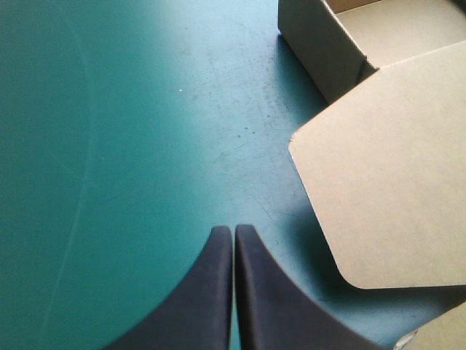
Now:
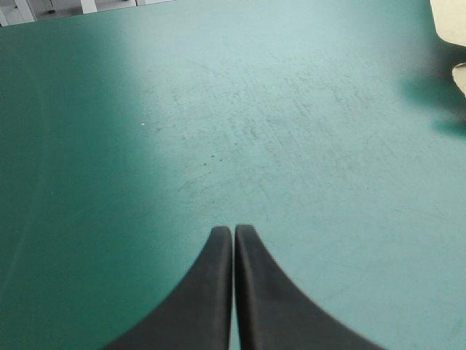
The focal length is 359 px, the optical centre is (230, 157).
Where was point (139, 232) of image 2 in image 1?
[179, 201]
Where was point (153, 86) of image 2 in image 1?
[189, 46]
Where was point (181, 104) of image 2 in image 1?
[217, 69]
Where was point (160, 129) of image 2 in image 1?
[197, 96]
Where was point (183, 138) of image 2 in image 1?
[218, 107]
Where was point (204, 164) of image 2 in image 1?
[238, 136]
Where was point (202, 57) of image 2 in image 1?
[239, 12]
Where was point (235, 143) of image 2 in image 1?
[268, 115]
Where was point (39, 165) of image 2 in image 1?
[89, 128]
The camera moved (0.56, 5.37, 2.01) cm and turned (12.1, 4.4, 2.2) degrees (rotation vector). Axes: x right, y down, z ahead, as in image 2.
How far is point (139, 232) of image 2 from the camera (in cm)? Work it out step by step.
In image 1: (179, 201)
Lens distortion: small
Corrected for the turn = (179, 201) rotated by (-12.1, -4.4, -2.2) degrees = (150, 285)
Shift in y = 285 - 232 = 53 px
Pixels from centre = 285 - 157 = 128 px
Depth = (focal length · move down - pixels from centre · move ahead) / shift = (359 · 5.37 - 128 · 2.01) / 53 = (1927.83 - 257.28) / 53 = 1670.55 / 53 = 31.5 cm
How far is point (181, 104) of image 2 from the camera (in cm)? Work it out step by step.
In image 1: (217, 69)
Lens distortion: small
Corrected for the turn = (217, 69) rotated by (-12.1, -4.4, -2.2) degrees = (188, 147)
Shift in y = 147 - 104 = 43 px
Pixels from centre = 147 - 157 = -10 px
Depth = (focal length · move down - pixels from centre · move ahead) / shift = (359 · 5.37 - (-10) · 2.01) / 43 = (1927.83 - (-20.1)) / 43 = 1947.93 / 43 = 45.3 cm
